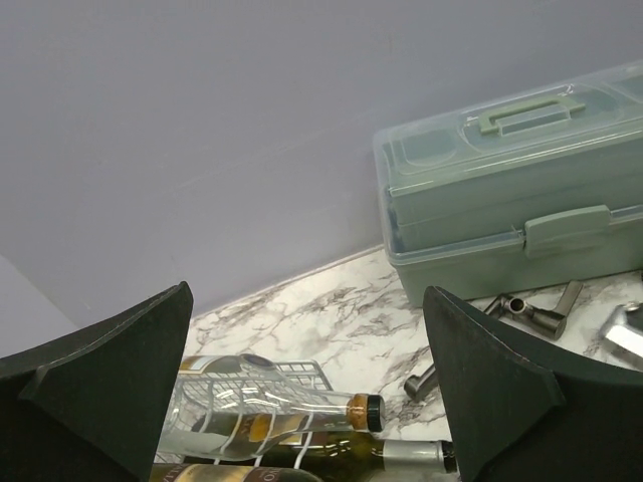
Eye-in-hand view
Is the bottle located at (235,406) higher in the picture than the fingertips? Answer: no
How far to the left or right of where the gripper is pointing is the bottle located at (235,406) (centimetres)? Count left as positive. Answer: +7.2
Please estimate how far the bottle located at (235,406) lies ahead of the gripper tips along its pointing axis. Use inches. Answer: 1.3
